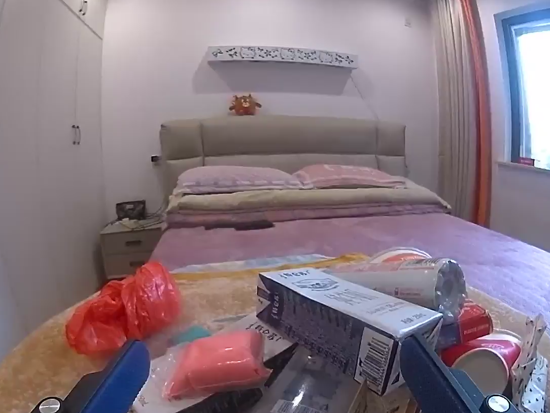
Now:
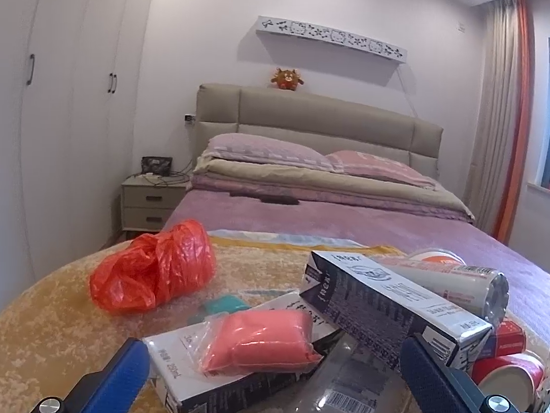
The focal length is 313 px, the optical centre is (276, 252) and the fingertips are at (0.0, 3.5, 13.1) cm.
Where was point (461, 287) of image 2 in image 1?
[411, 282]
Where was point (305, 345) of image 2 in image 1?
[253, 361]
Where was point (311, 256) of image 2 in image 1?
[258, 279]
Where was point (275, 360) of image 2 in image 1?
[228, 379]
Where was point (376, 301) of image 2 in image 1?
[318, 311]
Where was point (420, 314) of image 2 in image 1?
[358, 316]
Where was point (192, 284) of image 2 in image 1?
[159, 321]
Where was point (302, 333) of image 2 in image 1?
[250, 351]
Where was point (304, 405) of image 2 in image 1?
out of view
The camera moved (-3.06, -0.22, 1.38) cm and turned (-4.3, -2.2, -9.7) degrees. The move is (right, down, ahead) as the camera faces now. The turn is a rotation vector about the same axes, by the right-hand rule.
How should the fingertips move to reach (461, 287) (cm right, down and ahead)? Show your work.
Same point in image 1: (411, 282)
Lens distortion: too large to triangulate
Estimated depth: about 19.5 cm
Right of the camera: about 13.3 cm
Down from the camera: about 2.5 cm
From the fingertips = (right, down, depth) - fingertips = (13.3, 2.5, 19.5) - (0.0, 3.5, 13.1) = (13.3, -1.0, 6.4) cm
Between the fingers? no
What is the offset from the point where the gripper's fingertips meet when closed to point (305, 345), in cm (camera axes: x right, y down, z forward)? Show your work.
Same point in image 1: (253, 361)
Lens distortion: small
Corrected for the turn = (253, 361) rotated by (4.3, 2.2, 9.7) degrees = (250, 331)
Disparity in x = 250 - 305 = -55 px
Pixels from centre = 250 - 276 = -26 px
Depth = (focal length * move right - pixels from centre * move ahead) / disparity = (313 * (-3.06) - (-26) * 1.38) / (-55) = (-957.78 - (-35.88)) / (-55) = -921.9 / (-55) = 16.8 cm
Right of the camera = (x - centre x) * depth / focal length = (305 - 276) * 16.8 / 313 = 1.6 cm
Down from the camera = (y - centre y) * depth / focal length = (345 - 252) * 16.8 / 313 = 5.0 cm
From the fingertips = (right, down, depth) - fingertips = (1.6, 5.0, 16.8) - (0.0, 3.5, 13.1) = (1.6, 1.5, 3.7) cm
Between the fingers? no
